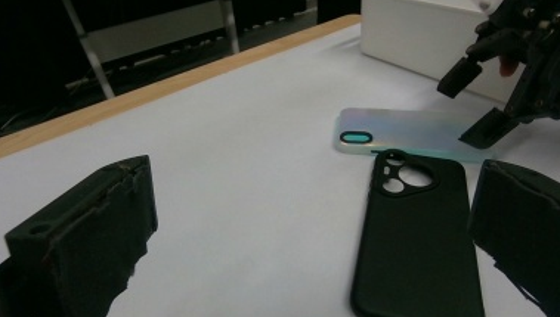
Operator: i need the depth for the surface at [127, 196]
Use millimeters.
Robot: 78 millimeters
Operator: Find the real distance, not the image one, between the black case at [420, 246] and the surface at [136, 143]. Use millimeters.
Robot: 305 millimeters
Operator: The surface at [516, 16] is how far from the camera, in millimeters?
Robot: 241 millimeters
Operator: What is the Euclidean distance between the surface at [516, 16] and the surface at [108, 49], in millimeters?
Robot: 1730 millimeters
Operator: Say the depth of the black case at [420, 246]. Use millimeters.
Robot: 223 millimeters
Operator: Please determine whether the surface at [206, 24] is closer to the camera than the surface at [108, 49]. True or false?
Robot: false
